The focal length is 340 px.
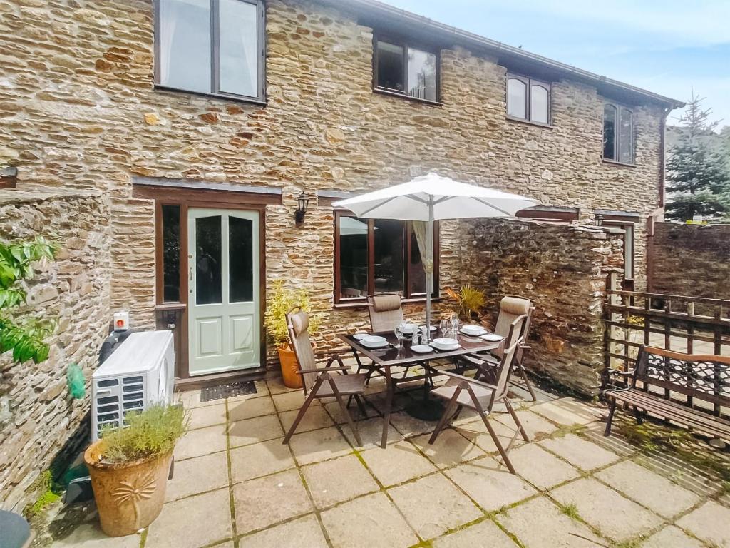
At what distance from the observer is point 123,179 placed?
14.7ft

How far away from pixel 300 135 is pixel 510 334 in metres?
4.28

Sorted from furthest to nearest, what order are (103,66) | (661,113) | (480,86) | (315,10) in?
1. (661,113)
2. (480,86)
3. (315,10)
4. (103,66)

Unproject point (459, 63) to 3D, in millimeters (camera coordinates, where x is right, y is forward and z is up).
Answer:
(1856, 6738, 4140)

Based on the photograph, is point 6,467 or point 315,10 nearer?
point 6,467

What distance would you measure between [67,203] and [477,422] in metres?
4.68

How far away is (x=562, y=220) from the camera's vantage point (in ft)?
26.5

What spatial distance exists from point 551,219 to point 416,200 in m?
5.09

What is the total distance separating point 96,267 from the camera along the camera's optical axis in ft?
13.0

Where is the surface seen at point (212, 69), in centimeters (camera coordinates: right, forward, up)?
(-219, 493, 293)

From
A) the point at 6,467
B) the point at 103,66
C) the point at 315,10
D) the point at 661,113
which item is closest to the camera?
the point at 6,467

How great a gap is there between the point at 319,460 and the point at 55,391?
2299mm

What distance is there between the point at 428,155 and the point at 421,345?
163 inches

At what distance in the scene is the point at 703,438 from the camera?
340cm

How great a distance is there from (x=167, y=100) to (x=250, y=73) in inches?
49.5

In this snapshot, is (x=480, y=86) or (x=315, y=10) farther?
(x=480, y=86)

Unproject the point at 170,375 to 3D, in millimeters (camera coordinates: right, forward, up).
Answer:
(-2208, 3883, -1150)

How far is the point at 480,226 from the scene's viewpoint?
6.41m

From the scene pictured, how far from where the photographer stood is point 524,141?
24.7 feet

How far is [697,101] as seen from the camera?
499 inches

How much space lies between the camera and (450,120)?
6.68m

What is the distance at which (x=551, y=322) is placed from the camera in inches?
195

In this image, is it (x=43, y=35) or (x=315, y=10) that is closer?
(x=43, y=35)
